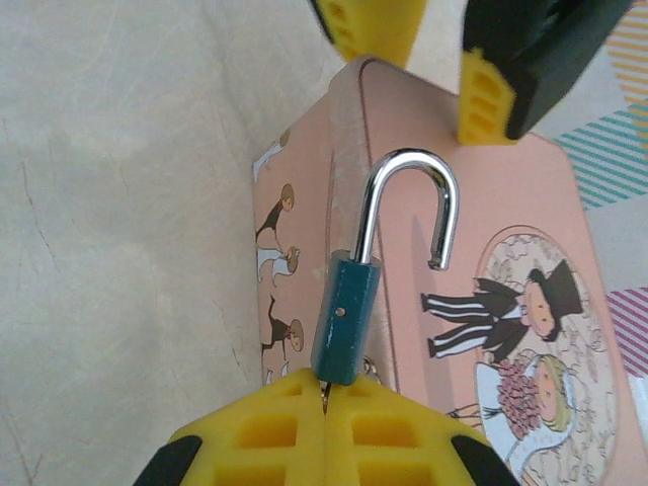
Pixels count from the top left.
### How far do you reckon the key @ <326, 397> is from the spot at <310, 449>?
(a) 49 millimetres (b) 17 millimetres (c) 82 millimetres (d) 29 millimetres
b

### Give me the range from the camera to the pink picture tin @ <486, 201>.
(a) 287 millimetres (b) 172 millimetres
b

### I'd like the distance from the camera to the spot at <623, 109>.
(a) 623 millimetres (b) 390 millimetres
b

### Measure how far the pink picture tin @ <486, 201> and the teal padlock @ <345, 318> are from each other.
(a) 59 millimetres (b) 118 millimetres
b

